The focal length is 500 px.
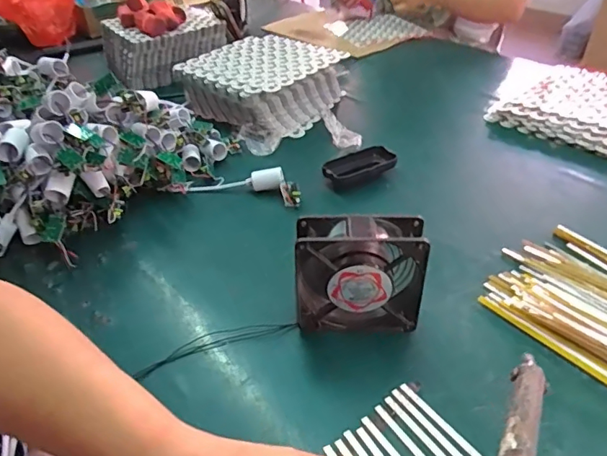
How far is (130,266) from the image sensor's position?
0.594 meters

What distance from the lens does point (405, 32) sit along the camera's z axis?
4.341ft

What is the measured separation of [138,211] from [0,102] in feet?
0.954

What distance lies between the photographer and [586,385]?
45.8 cm

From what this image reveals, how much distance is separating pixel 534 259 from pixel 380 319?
0.210m

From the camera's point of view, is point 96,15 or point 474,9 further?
point 96,15

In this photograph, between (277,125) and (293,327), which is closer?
(293,327)

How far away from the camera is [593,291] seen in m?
0.540

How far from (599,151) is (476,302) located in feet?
1.359

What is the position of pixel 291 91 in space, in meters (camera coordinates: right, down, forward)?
(-0.022, -0.245, 0.894)

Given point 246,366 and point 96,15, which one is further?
point 96,15

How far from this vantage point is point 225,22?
1.123 meters

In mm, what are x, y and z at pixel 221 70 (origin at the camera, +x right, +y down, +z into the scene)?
(-152, -291, 912)

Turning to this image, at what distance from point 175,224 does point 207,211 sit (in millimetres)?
50

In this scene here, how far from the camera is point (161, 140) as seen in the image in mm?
718

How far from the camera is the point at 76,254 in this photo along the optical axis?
608 millimetres

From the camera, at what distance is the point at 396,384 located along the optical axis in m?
0.457

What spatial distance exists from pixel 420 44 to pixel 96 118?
2.862 feet

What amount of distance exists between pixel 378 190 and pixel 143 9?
72.3 cm

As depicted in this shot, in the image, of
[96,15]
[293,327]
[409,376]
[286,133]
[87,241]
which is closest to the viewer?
[409,376]

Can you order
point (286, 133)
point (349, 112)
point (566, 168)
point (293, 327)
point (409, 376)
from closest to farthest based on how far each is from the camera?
point (409, 376) < point (293, 327) < point (566, 168) < point (286, 133) < point (349, 112)

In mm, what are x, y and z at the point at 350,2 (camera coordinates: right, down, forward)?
(130, -623, 1375)

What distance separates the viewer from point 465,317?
529 millimetres
